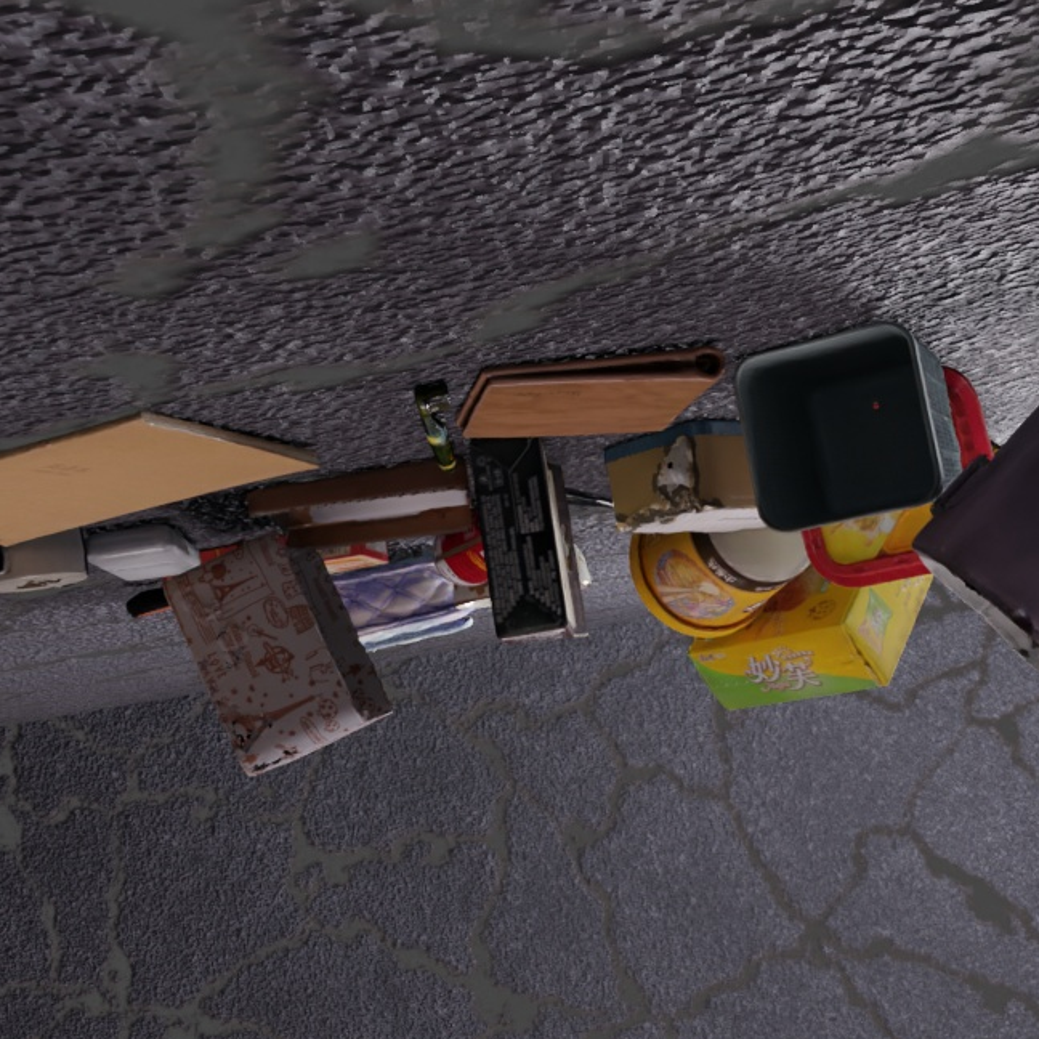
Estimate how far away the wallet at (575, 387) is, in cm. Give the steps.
Edges: (460, 409), (714, 383)
Real size parallel to the image plane ≈ 12.4 cm
Size in pixels = √((714 - 460)² + (409 - 383)²) = 255 px
Focal length ≈ 1470 px
Depth = focal length × real size / size in pixels = 1470 × 12.4 / 255 = 71.5 cm
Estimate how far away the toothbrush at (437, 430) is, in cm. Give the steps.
Edges: (430, 380), (444, 470)
Real size parallel to the image plane ≈ 4.7 cm
Size in pixels = √((444 - 430)² + (470 - 380)²) = 91 px
Depth = focal length × real size / size in pixels = 1470 × 4.7 / 91 = 75.9 cm
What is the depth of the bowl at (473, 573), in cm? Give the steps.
Edges: (437, 558), (592, 580)
Real size parallel to the image plane ≈ 12.7 cm
Size in pixels = √((592 - 437)² + (580 - 558)²) = 157 px
Depth = focal length × real size / size in pixels = 1470 × 12.7 / 157 = 118.9 cm
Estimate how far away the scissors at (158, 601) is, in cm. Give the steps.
Edges: (128, 599), (384, 544)
Real size parallel to the image plane ≈ 21.6 cm
Size in pixels = √((384 - 128)² + (599 - 544)²) = 262 px
Depth = focal length × real size / size in pixels = 1470 × 21.6 / 262 = 121.2 cm
